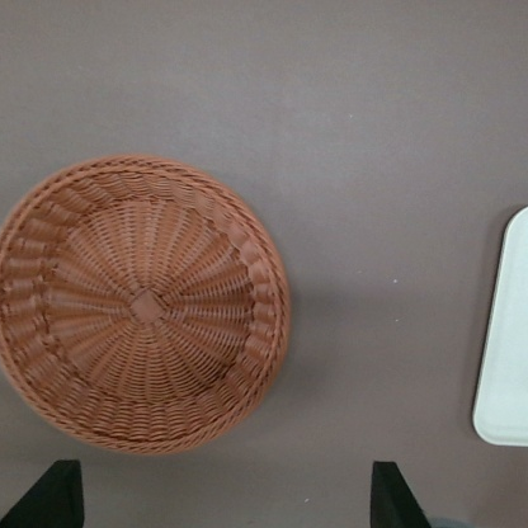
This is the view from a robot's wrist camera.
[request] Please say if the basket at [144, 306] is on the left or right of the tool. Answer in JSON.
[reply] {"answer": "left"}
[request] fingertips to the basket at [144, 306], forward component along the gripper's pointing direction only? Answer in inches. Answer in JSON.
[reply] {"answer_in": 13.8}
